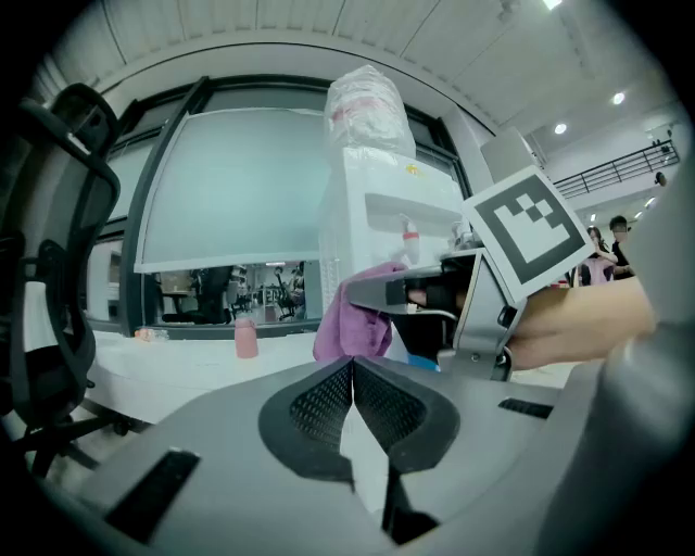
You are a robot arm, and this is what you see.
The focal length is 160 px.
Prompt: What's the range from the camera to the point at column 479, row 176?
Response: 115.2 centimetres or so.

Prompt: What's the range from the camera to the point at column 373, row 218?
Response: 26.2 centimetres or so.

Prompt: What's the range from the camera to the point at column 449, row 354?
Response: 10.1 centimetres or so.

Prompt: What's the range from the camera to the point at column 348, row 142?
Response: 30.6 centimetres or so.

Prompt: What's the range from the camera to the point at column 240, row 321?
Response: 47.7 centimetres or so.

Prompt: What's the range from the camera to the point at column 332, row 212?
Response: 29.6 centimetres or so.

